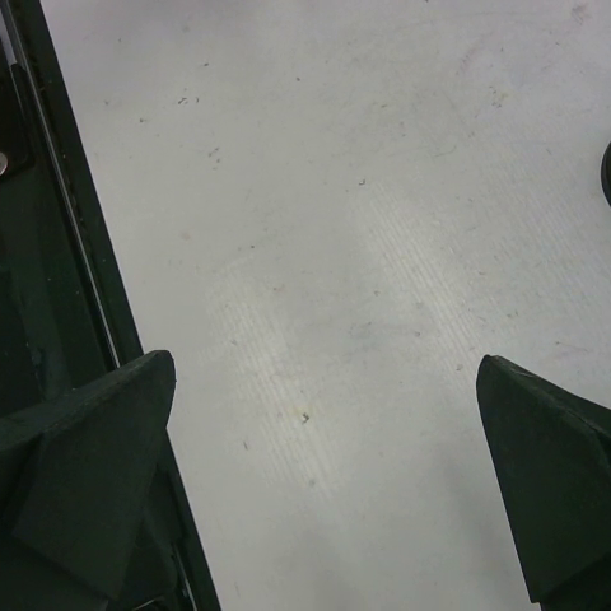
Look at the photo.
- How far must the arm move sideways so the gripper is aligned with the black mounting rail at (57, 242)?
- Close to 25.2 cm to the left.
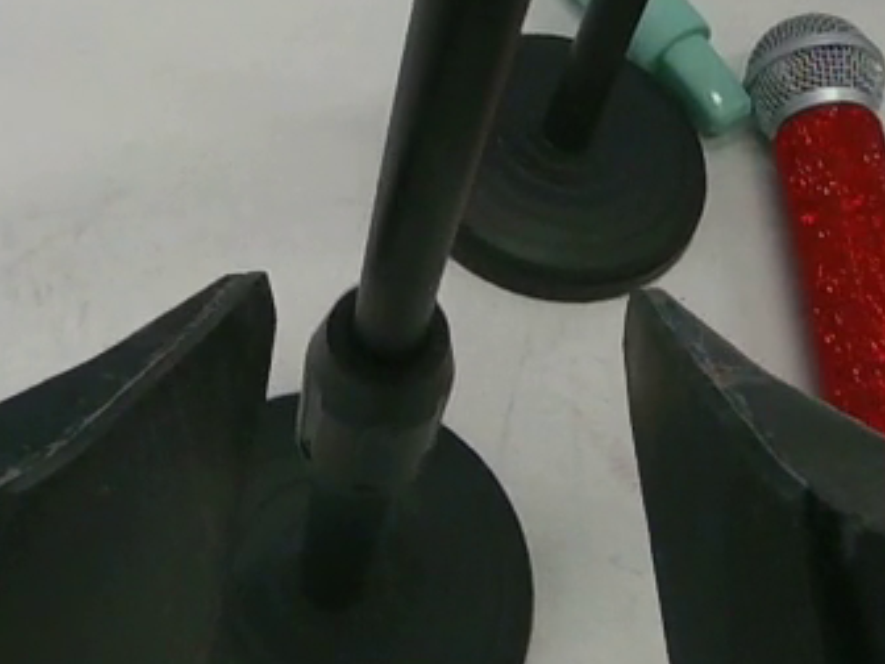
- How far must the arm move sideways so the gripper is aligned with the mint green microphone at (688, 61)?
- Close to 8.1 cm to the right.
